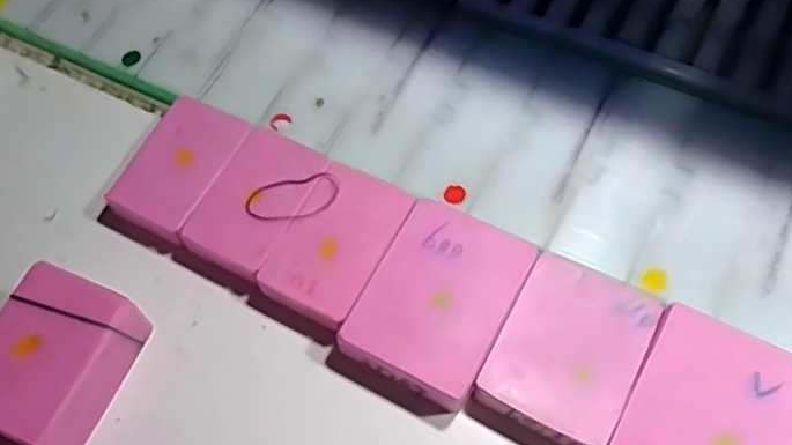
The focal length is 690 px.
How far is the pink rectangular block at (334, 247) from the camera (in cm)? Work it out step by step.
Edge pixels: (372, 176), (293, 309)
Actual size ~ 7.0 cm
Apparent size = sqrt((372 - 293)**2 + (309 - 176)**2) = 155 px
Distance = focal length * actual size / apparent size = 690 * 7.0 / 155 = 31.2 cm
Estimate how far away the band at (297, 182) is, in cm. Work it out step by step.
Edge pixels: (244, 209), (339, 188)
Actual size ~ 4.4 cm
Apparent size = sqrt((339 - 244)**2 + (209 - 188)**2) = 97 px
Distance = focal length * actual size / apparent size = 690 * 4.4 / 97 = 31.3 cm
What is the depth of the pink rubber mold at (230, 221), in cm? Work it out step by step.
Edge pixels: (294, 141), (211, 262)
Actual size ~ 6.8 cm
Apparent size = sqrt((294 - 211)**2 + (262 - 141)**2) = 147 px
Distance = focal length * actual size / apparent size = 690 * 6.8 / 147 = 31.9 cm
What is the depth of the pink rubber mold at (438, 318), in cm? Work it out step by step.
Edge pixels: (476, 219), (396, 380)
Actual size ~ 7.7 cm
Apparent size = sqrt((476 - 396)**2 + (380 - 219)**2) = 180 px
Distance = focal length * actual size / apparent size = 690 * 7.7 / 180 = 29.5 cm
